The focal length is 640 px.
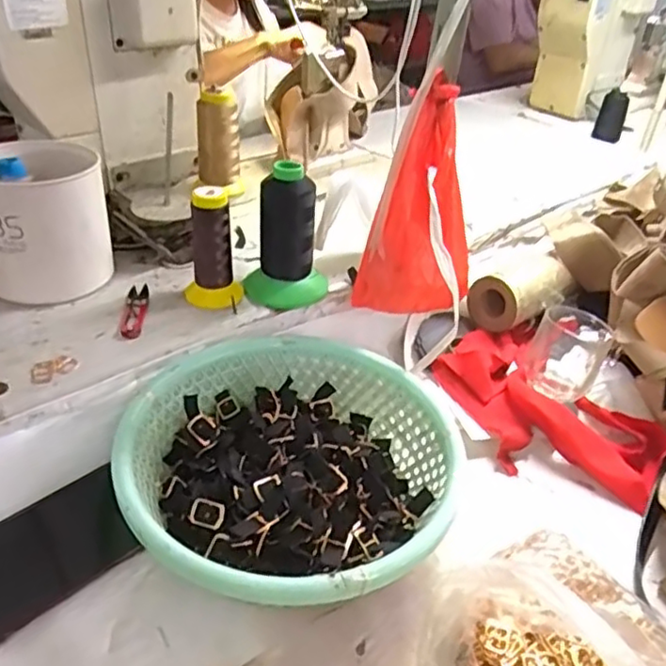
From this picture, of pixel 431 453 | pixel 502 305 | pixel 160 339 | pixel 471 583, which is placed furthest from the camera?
pixel 502 305

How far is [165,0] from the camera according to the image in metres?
0.657

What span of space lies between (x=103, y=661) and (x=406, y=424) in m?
0.302

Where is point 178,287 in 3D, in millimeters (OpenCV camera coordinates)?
(-168, -49, 699)

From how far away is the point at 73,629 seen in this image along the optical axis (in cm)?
46.4

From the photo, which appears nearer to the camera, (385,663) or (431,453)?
(385,663)

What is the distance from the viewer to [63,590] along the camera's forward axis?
0.491 meters

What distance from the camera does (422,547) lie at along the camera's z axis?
17.13 inches

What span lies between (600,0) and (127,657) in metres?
1.369

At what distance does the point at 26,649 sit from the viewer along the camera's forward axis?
45.0 cm

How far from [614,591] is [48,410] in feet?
1.543

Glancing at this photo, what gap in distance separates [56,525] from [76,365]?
0.138 metres

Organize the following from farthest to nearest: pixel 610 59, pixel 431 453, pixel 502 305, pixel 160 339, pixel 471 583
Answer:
pixel 610 59 > pixel 502 305 > pixel 160 339 > pixel 431 453 > pixel 471 583

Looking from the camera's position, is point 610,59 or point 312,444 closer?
point 312,444

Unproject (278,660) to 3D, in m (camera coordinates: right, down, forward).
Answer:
(-0.038, 0.232, 0.456)

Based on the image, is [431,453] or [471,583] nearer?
[471,583]

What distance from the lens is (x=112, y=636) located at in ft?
1.517

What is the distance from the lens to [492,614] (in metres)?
0.469

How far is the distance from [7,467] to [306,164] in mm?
652

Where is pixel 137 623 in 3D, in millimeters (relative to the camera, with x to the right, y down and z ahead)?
(-143, 213, 473)

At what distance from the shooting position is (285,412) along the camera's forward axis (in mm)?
576

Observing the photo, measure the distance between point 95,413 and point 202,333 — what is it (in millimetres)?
126

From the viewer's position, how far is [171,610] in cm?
48.5
